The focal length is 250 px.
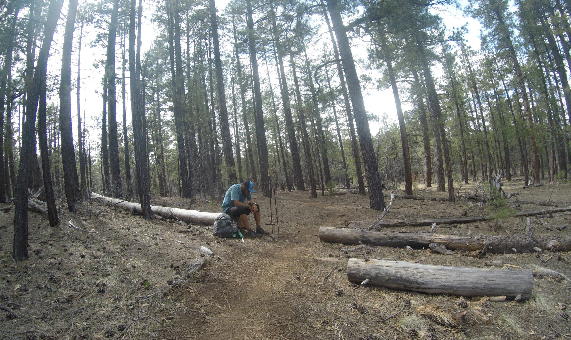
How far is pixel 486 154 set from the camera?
27969 millimetres

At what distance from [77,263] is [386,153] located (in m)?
16.1

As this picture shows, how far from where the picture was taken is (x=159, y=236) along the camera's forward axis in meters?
5.54

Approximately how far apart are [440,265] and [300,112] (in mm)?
11421

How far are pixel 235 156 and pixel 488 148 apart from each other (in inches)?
1257

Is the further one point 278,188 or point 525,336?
point 278,188

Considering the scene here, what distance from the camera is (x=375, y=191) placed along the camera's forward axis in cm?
857

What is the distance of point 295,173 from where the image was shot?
20.7m

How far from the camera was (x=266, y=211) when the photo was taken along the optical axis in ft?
33.5

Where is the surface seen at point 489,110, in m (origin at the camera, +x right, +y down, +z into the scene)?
(20.99, -6.18, 26.03)

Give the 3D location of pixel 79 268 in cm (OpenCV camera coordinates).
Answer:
(-290, 138, 355)

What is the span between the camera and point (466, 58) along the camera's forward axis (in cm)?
2159

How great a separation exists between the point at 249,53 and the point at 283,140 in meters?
15.7

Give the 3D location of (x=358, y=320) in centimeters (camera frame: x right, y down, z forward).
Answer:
(80, 165, 277)

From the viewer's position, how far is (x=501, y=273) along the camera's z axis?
310cm

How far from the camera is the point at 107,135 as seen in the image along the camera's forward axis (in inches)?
731

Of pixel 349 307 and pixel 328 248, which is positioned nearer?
pixel 349 307

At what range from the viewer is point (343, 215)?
8633 mm

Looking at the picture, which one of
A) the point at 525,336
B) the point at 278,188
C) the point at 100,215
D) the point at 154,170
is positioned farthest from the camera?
the point at 278,188

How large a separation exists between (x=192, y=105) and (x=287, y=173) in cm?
1334

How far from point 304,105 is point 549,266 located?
11.0 metres

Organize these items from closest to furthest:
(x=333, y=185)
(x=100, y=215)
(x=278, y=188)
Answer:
(x=100, y=215) → (x=333, y=185) → (x=278, y=188)

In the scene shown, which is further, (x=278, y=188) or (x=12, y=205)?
(x=278, y=188)
